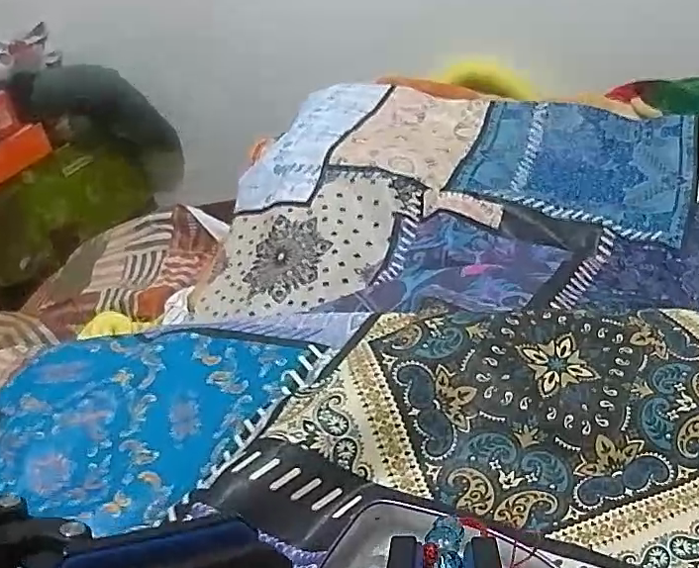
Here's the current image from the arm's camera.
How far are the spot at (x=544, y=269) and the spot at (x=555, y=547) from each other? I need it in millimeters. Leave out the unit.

246

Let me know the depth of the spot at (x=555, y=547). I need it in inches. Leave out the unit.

8.2

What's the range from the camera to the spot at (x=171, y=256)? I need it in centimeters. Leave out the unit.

105.0

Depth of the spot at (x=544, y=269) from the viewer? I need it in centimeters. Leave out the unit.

42.0

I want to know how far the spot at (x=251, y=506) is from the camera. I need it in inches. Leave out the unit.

9.7

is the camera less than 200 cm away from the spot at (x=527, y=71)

Yes.

